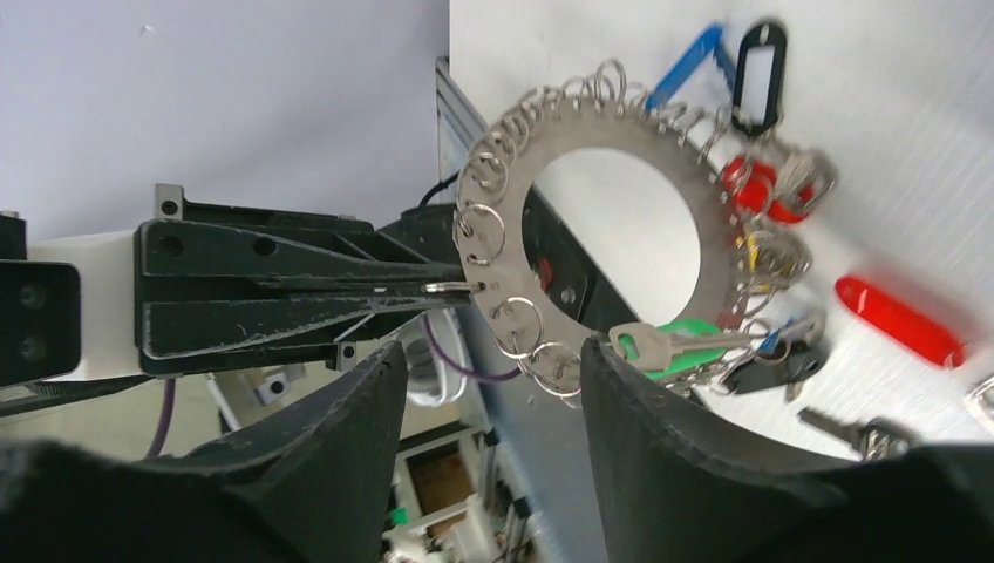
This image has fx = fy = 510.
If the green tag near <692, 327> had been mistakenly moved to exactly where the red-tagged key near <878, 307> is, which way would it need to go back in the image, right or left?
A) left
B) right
A) left
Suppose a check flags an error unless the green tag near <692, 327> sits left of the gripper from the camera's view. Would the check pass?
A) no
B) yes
A) no
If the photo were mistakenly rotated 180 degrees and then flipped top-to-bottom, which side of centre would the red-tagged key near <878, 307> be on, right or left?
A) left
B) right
A) left
